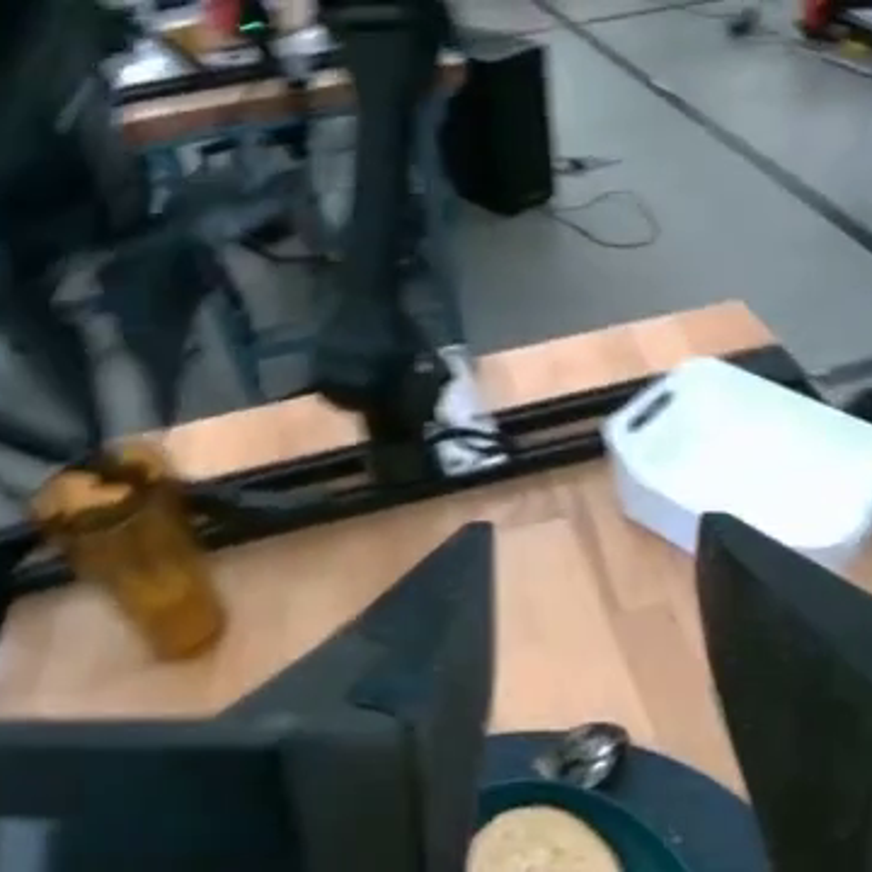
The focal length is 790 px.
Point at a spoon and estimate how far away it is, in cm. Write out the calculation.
Pixel: (584, 759)
Edges: (558, 781), (619, 726)
Size in pixels = √((619 − 558)² + (781 − 726)²) = 82 px
Real size ≈ 5.2 cm
Distance from the camera = focal length × real size / size in pixels = 790 × 5.2 / 82 = 50.1 cm
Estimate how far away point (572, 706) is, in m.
0.529
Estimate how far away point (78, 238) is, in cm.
34.2
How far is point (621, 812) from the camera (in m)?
0.441
